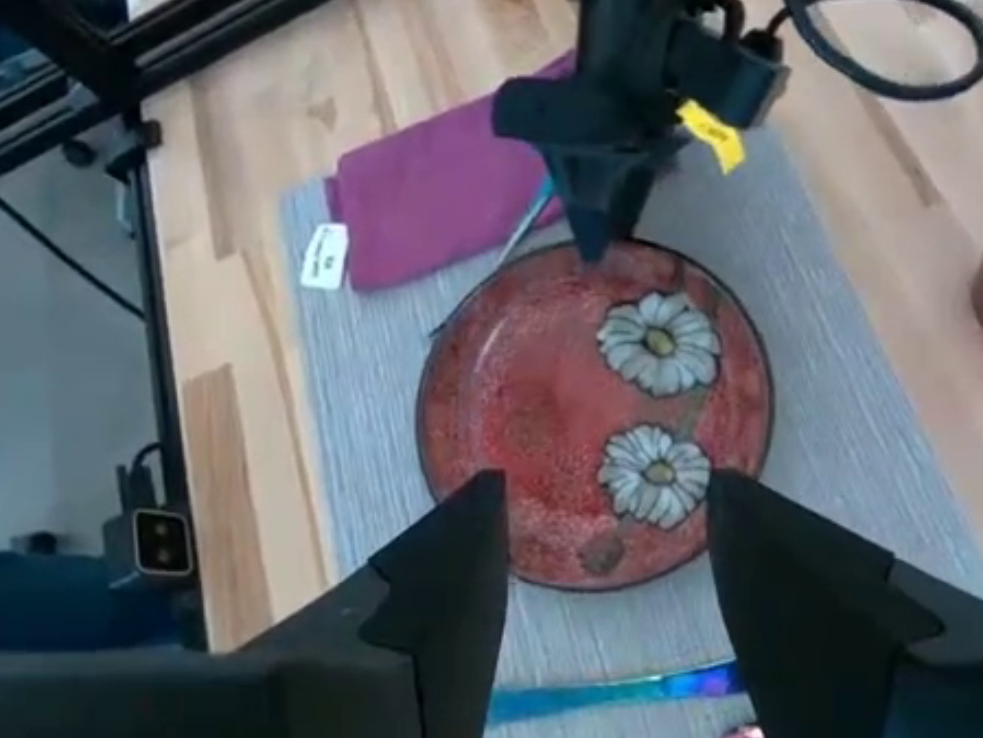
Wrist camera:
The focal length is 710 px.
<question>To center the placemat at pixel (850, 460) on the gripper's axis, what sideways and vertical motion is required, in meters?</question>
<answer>0.158m to the right / 0.122m down</answer>
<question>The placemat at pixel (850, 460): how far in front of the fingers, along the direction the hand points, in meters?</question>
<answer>0.257m</answer>
